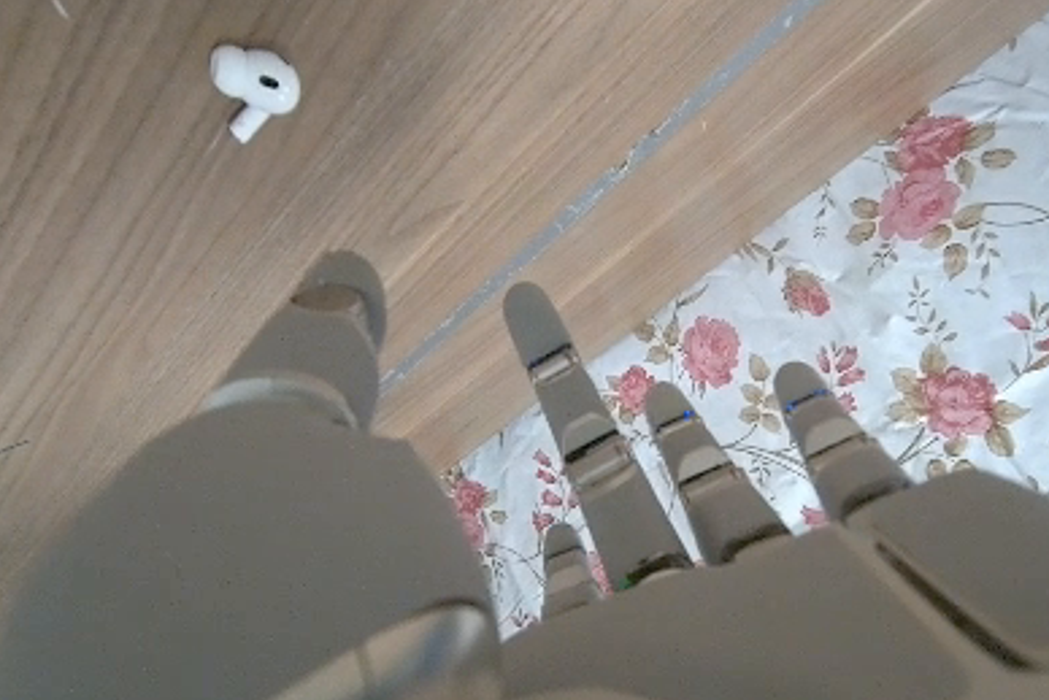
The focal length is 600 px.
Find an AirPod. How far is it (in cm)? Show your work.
Location: (250, 85)
Opposite edges: (228, 96), (297, 73)
Apparent size = sqrt((297 - 228)**2 + (96 - 73)**2) = 73 px
Real size ~ 2.1 cm
Depth = focal length * real size / apparent size = 600 * 2.1 / 73 = 17.3 cm
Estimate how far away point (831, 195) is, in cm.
53.9
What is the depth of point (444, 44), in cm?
21.0
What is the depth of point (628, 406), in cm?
64.5
